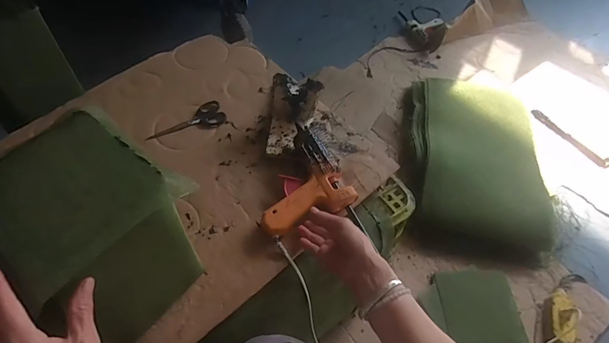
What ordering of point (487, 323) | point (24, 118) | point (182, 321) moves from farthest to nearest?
point (487, 323) → point (24, 118) → point (182, 321)

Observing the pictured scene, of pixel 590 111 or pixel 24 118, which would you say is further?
pixel 590 111

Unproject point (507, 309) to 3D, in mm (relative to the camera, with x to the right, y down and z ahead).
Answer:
(470, 319, 861)

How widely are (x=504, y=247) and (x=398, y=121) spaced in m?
0.493

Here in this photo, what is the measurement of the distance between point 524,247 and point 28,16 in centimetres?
119.1

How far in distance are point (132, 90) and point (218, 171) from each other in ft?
0.943

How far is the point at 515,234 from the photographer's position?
37.35 inches

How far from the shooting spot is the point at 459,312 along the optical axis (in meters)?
0.862

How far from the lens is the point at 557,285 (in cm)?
91.4

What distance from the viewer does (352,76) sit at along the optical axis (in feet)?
4.381

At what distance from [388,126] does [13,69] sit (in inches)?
37.64

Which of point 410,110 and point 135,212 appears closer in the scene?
point 135,212

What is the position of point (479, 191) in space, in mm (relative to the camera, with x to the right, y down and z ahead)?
(458, 52, 972)

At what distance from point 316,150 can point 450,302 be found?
52.3 cm

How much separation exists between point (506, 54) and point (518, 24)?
0.187m

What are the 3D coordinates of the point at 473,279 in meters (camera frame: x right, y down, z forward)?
(0.400, 0.256, 0.882)

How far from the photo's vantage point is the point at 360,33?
4.991ft

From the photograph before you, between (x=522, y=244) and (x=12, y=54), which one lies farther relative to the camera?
(x=522, y=244)

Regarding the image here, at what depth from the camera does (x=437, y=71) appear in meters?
1.396

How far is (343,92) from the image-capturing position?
128.7 cm

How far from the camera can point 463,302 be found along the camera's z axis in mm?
869

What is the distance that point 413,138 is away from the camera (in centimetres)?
109.1

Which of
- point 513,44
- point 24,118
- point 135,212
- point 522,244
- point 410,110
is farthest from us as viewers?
point 513,44
